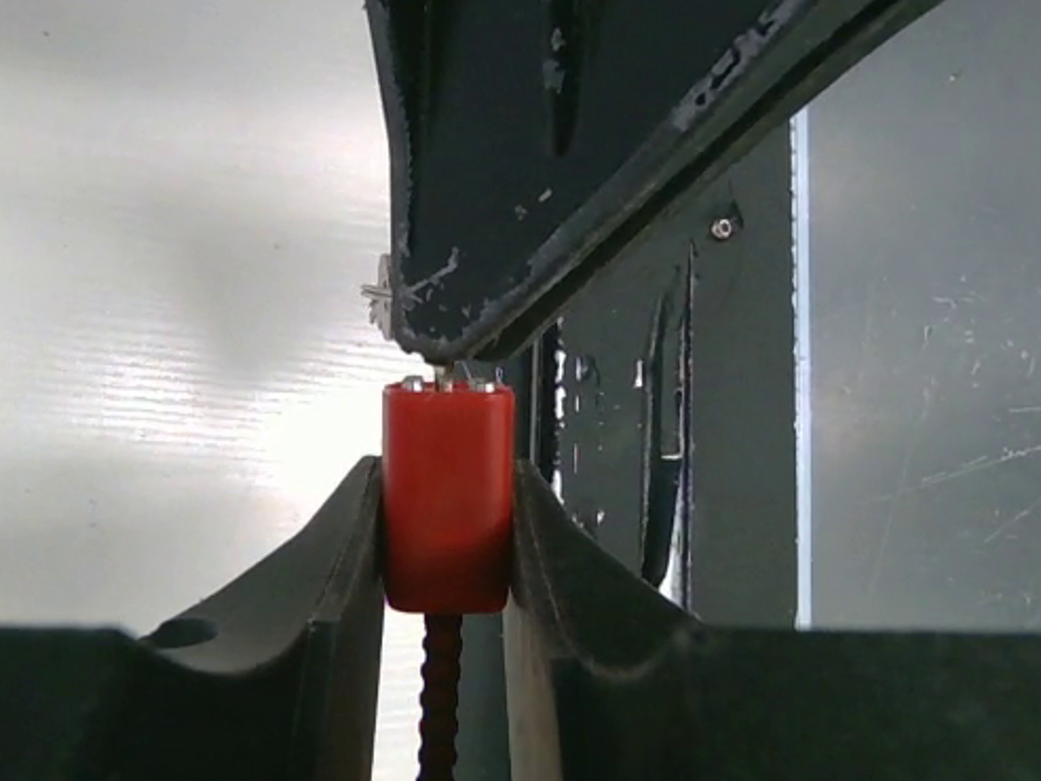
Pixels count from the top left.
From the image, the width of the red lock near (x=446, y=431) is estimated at 17 mm.
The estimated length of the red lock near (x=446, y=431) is 31 mm.
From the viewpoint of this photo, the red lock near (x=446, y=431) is 110 mm away.
